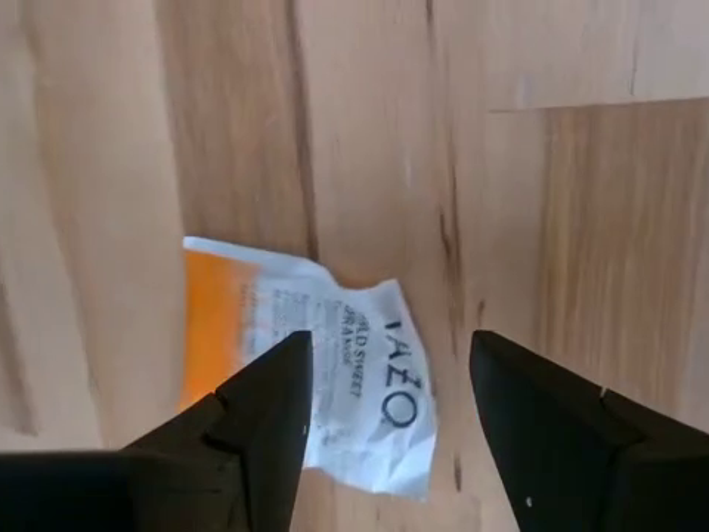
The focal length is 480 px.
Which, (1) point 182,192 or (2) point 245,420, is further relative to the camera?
(1) point 182,192

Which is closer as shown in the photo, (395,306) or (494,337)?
(494,337)

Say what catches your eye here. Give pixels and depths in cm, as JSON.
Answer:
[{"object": "white-and-orange sachet", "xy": [355, 379], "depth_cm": 14.8}]

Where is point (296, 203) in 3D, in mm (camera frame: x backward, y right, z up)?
(-148, -18, 19)

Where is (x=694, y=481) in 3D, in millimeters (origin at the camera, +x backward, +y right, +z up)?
(-46, 33, -21)

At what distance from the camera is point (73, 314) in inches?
7.79

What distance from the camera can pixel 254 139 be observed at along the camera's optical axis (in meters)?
0.148

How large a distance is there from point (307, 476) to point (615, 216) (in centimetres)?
13.0

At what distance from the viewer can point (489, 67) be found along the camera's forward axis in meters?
0.119

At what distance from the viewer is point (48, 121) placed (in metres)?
0.176

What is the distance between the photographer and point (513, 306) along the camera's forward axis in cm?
13.1

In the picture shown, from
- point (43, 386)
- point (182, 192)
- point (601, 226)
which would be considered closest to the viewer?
point (601, 226)

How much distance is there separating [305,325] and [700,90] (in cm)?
11.8

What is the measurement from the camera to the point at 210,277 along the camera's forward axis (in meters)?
0.160

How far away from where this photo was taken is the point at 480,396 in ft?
0.324

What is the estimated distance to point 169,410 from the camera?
18.8 cm

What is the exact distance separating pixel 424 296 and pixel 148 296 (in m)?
0.106

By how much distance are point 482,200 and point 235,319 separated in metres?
0.088
